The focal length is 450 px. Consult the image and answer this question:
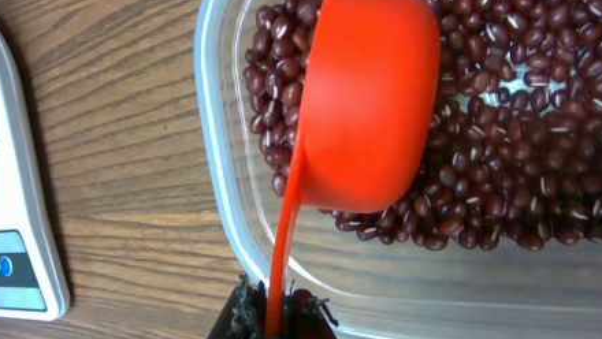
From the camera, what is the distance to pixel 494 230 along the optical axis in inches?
5.63

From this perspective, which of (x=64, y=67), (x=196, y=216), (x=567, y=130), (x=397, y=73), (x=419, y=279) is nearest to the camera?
(x=397, y=73)

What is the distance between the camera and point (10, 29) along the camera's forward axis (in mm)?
268

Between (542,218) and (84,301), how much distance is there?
262 millimetres

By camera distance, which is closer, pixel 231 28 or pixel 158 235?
pixel 231 28

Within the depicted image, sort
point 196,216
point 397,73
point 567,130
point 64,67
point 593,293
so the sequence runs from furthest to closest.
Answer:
point 64,67 > point 196,216 > point 593,293 > point 567,130 > point 397,73

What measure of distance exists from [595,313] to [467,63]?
99 mm

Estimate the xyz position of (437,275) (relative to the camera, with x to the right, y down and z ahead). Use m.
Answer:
(0.054, 0.042, 0.181)

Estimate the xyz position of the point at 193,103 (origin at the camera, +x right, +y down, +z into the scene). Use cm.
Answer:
(-5.3, -3.3, 21.8)

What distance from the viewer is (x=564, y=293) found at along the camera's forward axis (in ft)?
0.54

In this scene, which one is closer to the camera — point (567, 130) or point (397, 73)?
point (397, 73)

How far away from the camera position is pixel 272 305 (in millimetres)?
80

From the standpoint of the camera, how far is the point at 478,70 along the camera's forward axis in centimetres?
15.0

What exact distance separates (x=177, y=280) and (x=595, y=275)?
19.0 cm

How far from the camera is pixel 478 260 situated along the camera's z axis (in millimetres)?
174

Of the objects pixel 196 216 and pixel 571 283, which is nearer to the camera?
pixel 571 283

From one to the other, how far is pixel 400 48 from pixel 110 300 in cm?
23.9

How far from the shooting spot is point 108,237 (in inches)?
10.20

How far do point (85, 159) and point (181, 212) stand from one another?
0.07m

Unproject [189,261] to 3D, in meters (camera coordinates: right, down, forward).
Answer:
(-0.059, 0.049, 0.235)

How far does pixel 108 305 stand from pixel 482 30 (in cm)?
25.0

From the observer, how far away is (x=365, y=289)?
0.20 m

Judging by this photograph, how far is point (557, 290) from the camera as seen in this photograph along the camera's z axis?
6.47 inches
